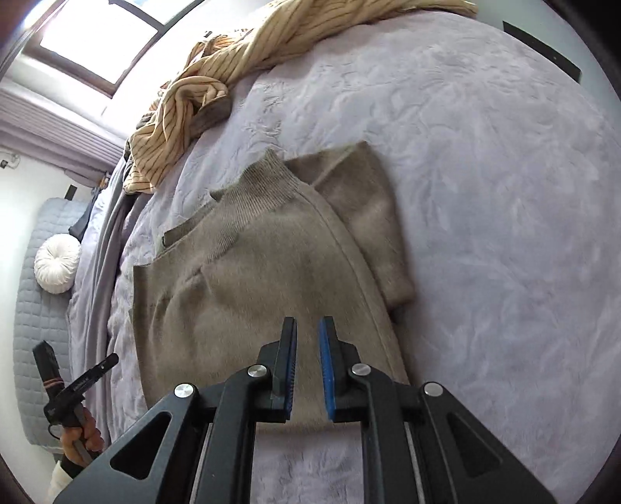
Tell me the distance between the camera and point (162, 157). In cm, please. Leave out the unit.

42.6

Now find how far point (470, 222) is from point (241, 194). In cm, please. Leave out the unit.

23.5

How far is point (413, 222) away from point (383, 207) in cm? Leave out the unit.

2.8

For this image, is the camera closer to point (272, 297) or not, when compared with point (241, 194)? Reply YES or NO.

YES

Kindly provide the distance between point (272, 297) and point (425, 295). In cm, please. Leave out the unit.

13.1

